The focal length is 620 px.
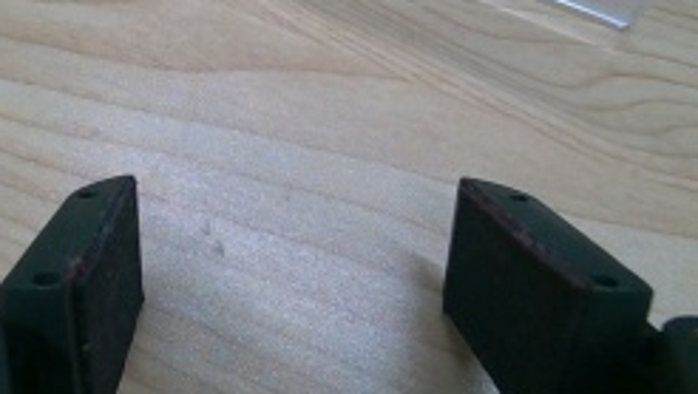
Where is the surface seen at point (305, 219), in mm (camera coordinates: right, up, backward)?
(-9, -4, -121)

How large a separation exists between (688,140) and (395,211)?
67 mm

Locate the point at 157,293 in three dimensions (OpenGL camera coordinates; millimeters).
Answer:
(-35, -18, -108)

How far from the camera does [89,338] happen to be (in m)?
0.065

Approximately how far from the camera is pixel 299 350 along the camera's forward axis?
10.8 centimetres

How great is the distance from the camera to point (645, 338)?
0.075 m

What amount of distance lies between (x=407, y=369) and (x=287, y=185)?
0.137 ft

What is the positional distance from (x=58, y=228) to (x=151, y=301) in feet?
0.123

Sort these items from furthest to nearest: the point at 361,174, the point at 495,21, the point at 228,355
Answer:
the point at 495,21
the point at 361,174
the point at 228,355

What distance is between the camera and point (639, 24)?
16.0cm

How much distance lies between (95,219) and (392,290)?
0.193 ft

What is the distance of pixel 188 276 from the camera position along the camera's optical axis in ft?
0.364

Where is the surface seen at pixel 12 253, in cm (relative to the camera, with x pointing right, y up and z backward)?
(-6.3, -1.1, -10.8)

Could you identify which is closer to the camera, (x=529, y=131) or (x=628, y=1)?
(x=529, y=131)

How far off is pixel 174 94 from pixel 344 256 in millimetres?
52

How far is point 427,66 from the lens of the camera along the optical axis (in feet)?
0.474

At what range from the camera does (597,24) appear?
0.158 meters

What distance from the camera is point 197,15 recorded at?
5.63 inches

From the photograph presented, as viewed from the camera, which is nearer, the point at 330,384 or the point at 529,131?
the point at 330,384

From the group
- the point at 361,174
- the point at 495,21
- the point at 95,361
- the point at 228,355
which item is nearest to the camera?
the point at 95,361

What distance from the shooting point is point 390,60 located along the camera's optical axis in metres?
0.144

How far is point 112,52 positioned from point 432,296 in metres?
0.087

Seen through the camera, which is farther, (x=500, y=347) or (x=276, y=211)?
(x=276, y=211)
